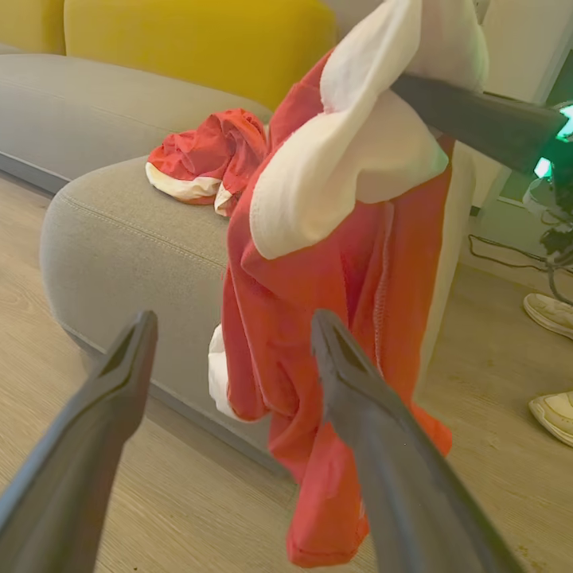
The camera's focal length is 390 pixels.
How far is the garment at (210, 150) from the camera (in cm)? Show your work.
Physical size ≈ 13.8 cm
Edge pixels: (181, 200), (235, 109)
Apparent size = √((235 - 181)² + (200 - 109)²) = 106 px
Depth = focal length · physical size / apparent size = 390 · 13.8 / 106 = 50.8 cm
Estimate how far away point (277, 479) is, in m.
0.60
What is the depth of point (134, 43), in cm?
159.0
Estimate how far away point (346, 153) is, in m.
0.15
